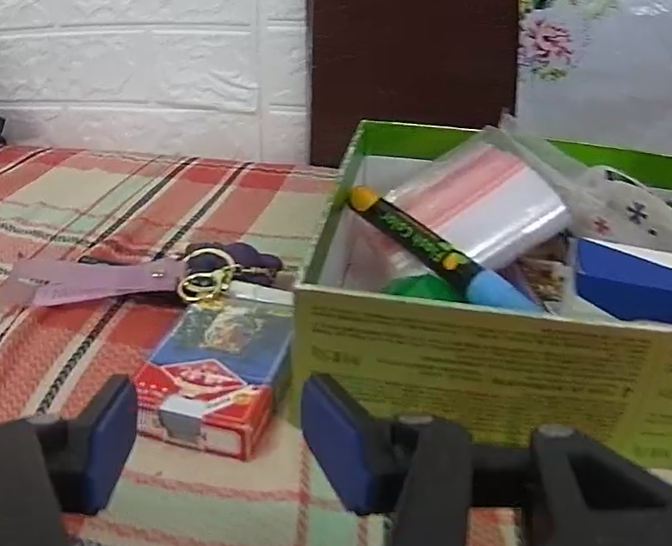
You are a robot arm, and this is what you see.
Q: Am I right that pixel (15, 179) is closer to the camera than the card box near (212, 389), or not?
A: no
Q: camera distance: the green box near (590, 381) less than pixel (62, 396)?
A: yes
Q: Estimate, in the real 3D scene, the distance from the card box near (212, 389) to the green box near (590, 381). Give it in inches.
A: 5.8 in or so.
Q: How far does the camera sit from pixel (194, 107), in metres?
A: Pixel (194, 107) sits about 0.552 m away.
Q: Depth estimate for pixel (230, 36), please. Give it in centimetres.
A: That's 51.8 cm.
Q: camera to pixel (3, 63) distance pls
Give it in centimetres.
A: It's about 55.1 cm away.
